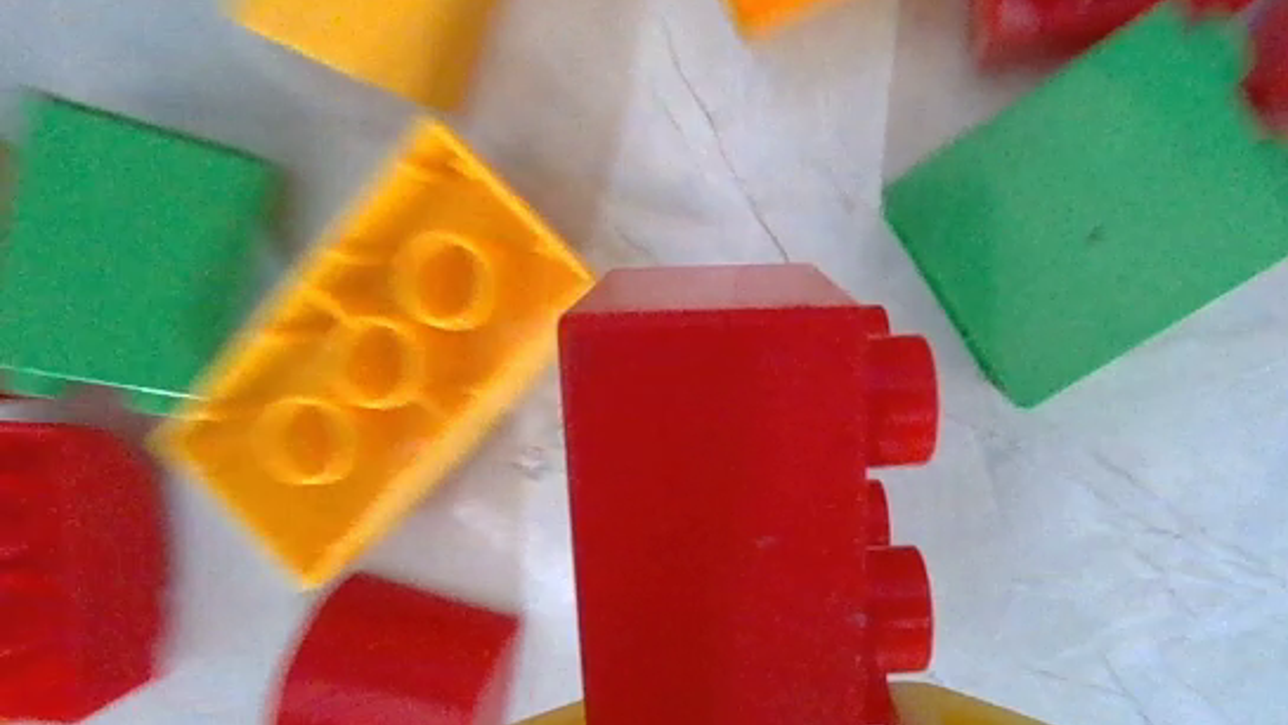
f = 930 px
1. 6 centimeters wide hole, the green brick at (1126, 194) pass or not
A) No
B) Yes
B)
2. Depth of the green brick at (1126, 194) from the viewer?
A) 10.5 centimeters
B) 4.8 centimeters
A)
